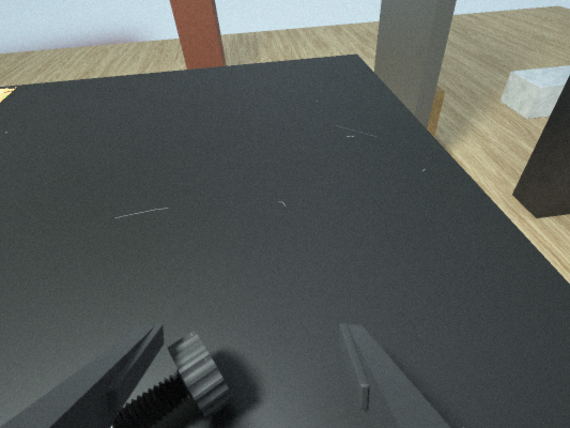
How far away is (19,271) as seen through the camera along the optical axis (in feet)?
0.62

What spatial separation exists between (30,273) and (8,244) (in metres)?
0.04

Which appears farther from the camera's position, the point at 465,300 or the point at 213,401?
the point at 465,300

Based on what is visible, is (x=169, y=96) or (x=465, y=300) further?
(x=169, y=96)

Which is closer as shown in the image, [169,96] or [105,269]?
[105,269]

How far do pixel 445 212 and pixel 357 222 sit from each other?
5.4cm

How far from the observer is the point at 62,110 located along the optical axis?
36.0 centimetres

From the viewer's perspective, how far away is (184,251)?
190 millimetres

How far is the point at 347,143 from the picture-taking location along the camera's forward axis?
10.63 inches

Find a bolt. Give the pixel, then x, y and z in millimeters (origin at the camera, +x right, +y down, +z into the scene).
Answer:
(174, 390), at (-38, 61, 115)

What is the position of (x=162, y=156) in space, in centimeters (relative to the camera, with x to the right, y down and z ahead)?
(-9.8, -4.5, 27.4)

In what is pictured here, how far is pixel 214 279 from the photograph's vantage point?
0.568 ft

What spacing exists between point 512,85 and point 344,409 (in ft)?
9.04

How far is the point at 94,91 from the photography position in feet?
1.31

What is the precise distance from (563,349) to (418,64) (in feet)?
4.55

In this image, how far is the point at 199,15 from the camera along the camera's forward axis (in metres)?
2.09

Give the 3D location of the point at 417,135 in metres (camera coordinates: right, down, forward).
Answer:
(0.109, -0.064, 0.273)

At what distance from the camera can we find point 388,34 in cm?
155.5
